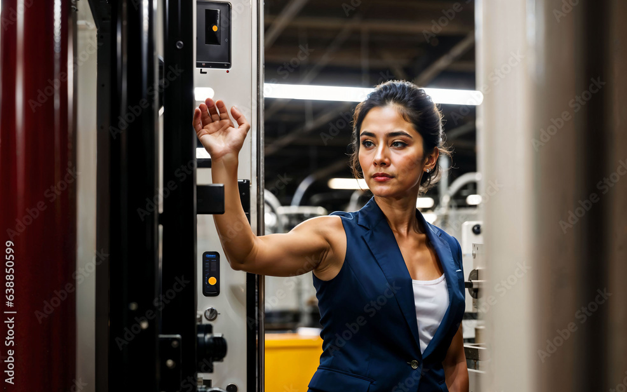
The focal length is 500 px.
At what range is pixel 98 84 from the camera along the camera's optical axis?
1640 mm

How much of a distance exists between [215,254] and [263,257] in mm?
410

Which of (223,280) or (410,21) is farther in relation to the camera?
(410,21)

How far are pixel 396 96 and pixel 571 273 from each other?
1.49 m

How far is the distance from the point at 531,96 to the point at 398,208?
1452mm

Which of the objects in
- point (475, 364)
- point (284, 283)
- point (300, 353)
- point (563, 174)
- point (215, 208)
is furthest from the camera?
point (284, 283)

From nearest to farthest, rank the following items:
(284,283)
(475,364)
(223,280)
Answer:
(223,280) → (475,364) → (284,283)

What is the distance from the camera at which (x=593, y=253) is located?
0.45 metres

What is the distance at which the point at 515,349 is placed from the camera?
1.51 ft

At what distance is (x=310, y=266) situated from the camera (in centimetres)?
168

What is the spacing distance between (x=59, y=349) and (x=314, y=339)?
2.22 metres

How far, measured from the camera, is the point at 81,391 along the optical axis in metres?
1.92

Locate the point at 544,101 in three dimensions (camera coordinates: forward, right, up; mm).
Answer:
(430, 197, 80)

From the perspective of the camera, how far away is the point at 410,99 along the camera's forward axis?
187cm

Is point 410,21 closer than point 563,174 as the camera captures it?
No

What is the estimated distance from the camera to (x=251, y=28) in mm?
1923

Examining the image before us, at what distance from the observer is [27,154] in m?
1.16

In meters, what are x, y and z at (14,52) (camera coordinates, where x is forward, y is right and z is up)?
(1.16, -0.69, 0.33)

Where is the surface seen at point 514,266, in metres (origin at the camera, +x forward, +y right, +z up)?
(0.45, 0.18, -0.06)

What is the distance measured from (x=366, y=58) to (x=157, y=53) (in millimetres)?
6104

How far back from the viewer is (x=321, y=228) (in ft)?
5.60

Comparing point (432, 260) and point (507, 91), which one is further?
point (432, 260)

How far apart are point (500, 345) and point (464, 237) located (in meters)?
2.81
